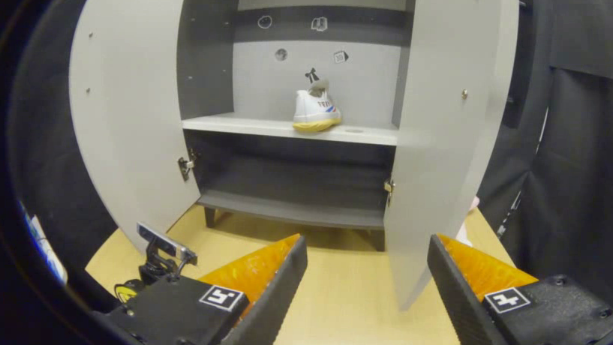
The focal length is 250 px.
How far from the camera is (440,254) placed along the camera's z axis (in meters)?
0.115

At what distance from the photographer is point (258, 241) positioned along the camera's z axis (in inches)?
23.67

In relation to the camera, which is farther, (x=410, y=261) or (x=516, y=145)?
(x=516, y=145)

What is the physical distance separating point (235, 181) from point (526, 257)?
1.389 meters

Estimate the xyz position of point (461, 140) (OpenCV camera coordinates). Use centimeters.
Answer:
(12.8, -2.8, 16.9)

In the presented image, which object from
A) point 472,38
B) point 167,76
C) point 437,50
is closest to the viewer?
point 472,38

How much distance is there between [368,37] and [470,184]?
549 mm

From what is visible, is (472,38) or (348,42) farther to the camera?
(348,42)

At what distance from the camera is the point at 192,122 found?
482mm

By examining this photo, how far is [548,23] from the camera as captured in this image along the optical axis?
0.418 m

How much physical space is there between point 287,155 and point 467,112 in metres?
0.642

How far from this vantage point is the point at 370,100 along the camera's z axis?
619 mm

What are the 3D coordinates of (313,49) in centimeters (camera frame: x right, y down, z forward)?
(0.1, -37.4, 57.6)

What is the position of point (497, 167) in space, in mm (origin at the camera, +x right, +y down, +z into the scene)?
(888, -2, 874)

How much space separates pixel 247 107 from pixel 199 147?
23.3 centimetres

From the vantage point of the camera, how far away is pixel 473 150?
14.9 cm

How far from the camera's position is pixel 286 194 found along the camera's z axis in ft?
1.934

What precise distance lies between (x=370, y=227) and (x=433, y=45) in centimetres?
40.1

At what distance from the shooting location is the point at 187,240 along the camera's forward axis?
588mm

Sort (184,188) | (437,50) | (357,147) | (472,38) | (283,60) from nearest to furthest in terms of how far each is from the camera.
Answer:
1. (472,38)
2. (437,50)
3. (184,188)
4. (283,60)
5. (357,147)

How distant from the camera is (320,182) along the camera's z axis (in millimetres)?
640

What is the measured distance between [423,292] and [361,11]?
2.597ft

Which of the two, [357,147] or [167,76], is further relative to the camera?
[357,147]
